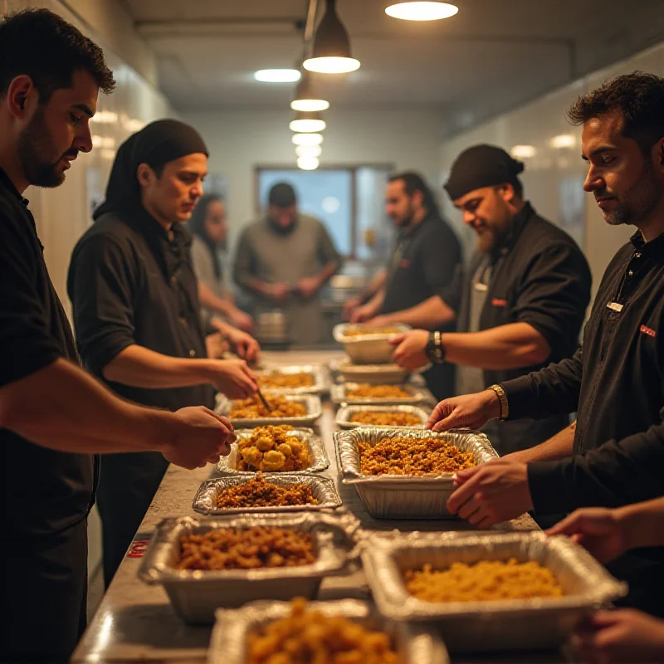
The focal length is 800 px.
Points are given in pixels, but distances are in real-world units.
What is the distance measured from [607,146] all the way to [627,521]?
0.87m

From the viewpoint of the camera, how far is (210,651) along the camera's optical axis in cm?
114

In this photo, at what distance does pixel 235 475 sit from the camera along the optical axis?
2.01 metres

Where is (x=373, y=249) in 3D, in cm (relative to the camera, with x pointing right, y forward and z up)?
(45, 873, 91)

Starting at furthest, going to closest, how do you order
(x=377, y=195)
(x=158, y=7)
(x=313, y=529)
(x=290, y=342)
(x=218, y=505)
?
(x=377, y=195) → (x=290, y=342) → (x=158, y=7) → (x=218, y=505) → (x=313, y=529)

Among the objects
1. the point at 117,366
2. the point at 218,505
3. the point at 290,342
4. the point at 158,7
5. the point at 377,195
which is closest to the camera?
the point at 218,505

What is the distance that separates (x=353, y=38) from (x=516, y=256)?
2606mm

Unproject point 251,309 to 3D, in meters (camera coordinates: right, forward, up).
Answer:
(-0.80, 7.91, 0.23)

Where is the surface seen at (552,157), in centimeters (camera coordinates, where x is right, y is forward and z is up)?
(128, 462, 101)

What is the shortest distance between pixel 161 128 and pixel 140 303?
2.14 ft

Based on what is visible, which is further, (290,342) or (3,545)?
(290,342)

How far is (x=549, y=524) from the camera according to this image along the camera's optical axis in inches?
105

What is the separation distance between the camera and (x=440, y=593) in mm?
1271

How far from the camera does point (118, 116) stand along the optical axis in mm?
4133

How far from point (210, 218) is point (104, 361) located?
3.79 metres

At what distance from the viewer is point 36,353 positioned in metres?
1.38

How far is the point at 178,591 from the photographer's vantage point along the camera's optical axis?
1339 millimetres

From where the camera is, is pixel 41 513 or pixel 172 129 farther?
pixel 172 129

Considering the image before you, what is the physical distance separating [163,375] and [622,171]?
1498 mm

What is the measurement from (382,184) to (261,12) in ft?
13.9

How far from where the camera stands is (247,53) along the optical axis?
5547mm

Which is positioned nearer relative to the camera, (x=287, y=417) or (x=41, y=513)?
(x=41, y=513)

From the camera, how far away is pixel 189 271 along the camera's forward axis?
323 cm
